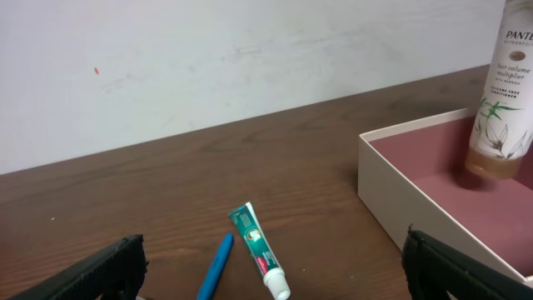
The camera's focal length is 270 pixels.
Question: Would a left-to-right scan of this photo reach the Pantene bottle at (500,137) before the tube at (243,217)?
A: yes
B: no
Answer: B

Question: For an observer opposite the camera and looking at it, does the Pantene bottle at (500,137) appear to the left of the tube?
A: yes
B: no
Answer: A

